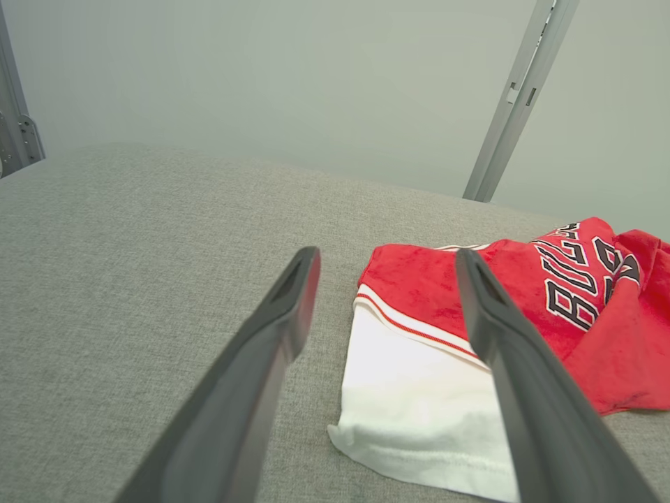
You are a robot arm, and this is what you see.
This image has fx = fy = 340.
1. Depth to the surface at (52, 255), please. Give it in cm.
26.3 cm
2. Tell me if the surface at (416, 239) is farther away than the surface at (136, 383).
yes
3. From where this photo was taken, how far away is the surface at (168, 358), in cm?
20.9 cm
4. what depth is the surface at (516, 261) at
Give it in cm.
25.4 cm
